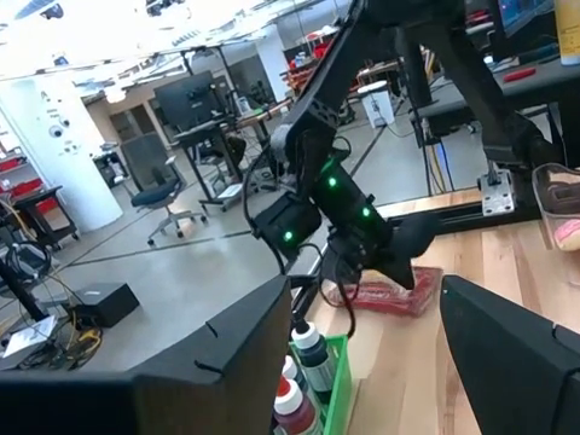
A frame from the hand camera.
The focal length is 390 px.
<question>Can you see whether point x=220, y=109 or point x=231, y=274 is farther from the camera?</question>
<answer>Point x=220, y=109.</answer>
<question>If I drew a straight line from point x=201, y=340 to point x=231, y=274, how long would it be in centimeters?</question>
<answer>Approx. 299.6cm.</answer>
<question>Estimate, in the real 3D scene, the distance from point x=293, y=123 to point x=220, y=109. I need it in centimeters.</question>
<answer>Approx. 414.2cm.</answer>
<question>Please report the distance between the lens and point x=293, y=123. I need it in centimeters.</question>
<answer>Approx. 44.6cm.</answer>
